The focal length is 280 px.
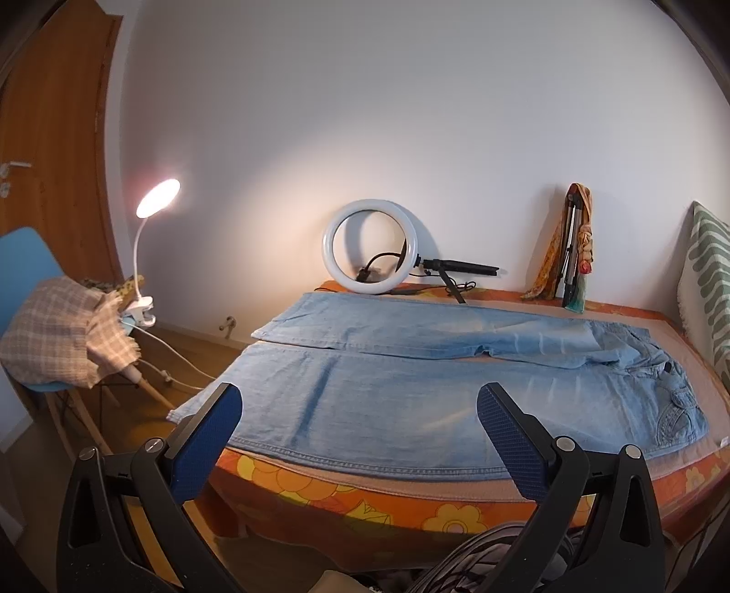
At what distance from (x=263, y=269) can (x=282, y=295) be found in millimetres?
108

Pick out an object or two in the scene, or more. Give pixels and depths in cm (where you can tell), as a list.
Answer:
- lit clip lamp (158, 201): 40.9 cm
- scarf-wrapped stand (576, 247): 53.2 cm
- small tripod (467, 267): 69.7 cm
- plaid cloth (59, 329)
- orange flowered cover (411, 507): 22.6 cm

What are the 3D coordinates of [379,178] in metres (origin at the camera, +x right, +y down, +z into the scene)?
(0.048, -0.329, 0.688)

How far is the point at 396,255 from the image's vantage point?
2.403ft

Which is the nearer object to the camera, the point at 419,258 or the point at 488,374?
the point at 488,374

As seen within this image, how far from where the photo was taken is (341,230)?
775 millimetres

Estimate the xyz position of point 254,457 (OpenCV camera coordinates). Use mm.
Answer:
(-129, 186, 288)

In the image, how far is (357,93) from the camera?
0.596 meters

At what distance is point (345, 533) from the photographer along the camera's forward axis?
23.1 cm

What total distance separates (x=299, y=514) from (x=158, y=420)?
2.518ft

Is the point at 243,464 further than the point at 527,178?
No

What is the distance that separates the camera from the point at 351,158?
684 mm

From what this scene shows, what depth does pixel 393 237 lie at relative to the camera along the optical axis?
74.3 centimetres

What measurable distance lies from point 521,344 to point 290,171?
29.08 inches

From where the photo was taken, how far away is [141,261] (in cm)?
111.7

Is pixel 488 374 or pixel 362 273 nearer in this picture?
pixel 488 374

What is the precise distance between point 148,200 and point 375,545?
2.088 ft

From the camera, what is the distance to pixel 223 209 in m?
0.858
